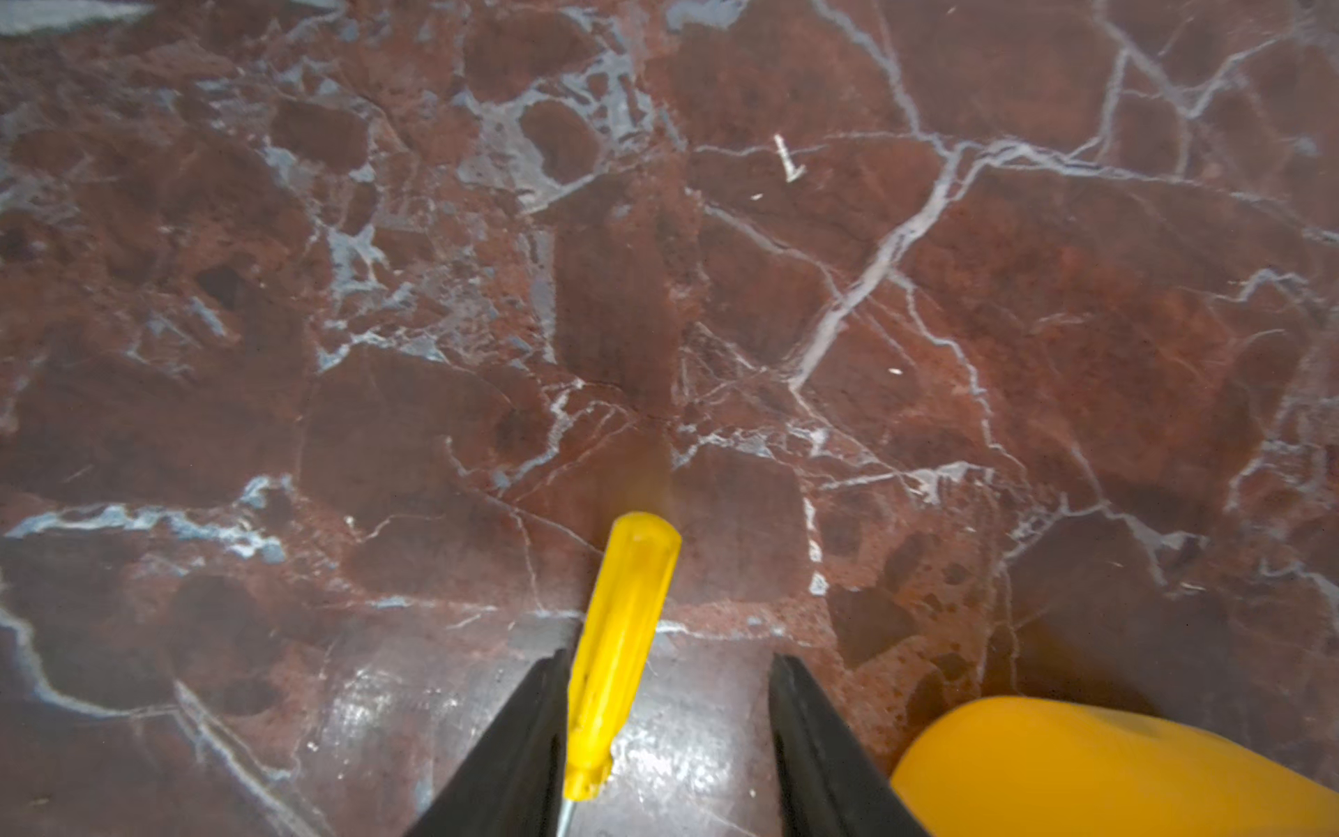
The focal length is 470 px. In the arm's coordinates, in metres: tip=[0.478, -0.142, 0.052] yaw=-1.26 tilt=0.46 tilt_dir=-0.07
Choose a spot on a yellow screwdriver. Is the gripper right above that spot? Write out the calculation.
Yellow screwdriver: pixel (634, 577)
Spot straight below the gripper: (652, 637)
Gap right in the picture ~ -0.005 m
Gap up in the picture ~ 0.015 m
Picture right, in the arm's axes = (cos(yaw), sin(yaw)) = (cos(-1.26), sin(-1.26)) = (0.306, -0.952)
Picture up, in the arm's axes = (-sin(yaw), cos(yaw)) = (0.952, 0.306)
Move = gap right * picture right + gap up * picture up = -0.005 * (0.306, -0.952) + 0.015 * (0.952, 0.306) = (0.013, 0.009) m
Goal = tip + move = (0.478, -0.142) + (0.013, 0.009) = (0.491, -0.133) m
Distance to move = sqrt(0.013**2 + 0.009**2) = 0.016 m
Lined up (within 0.02 m)? 0.016 < 0.02, so yes
